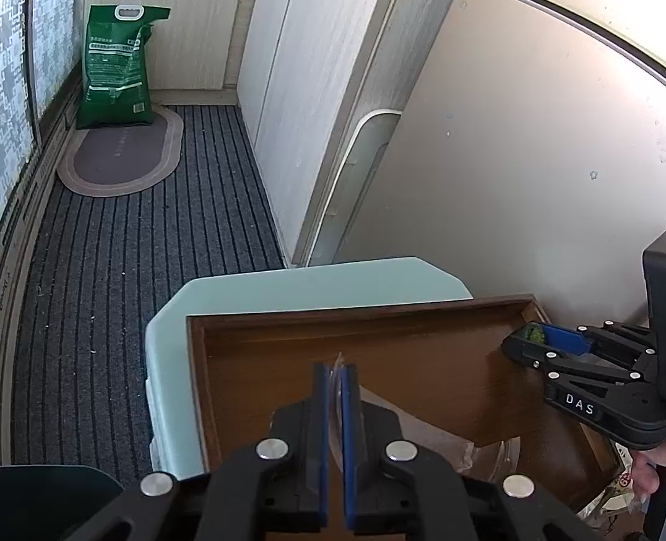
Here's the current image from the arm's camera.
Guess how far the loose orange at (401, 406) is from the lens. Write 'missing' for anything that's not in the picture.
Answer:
missing
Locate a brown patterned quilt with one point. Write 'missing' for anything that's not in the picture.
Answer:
missing
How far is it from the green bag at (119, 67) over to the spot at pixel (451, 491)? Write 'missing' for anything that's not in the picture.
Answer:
131.3 cm
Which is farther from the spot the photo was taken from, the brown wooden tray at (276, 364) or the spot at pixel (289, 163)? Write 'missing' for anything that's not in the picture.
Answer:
the spot at pixel (289, 163)
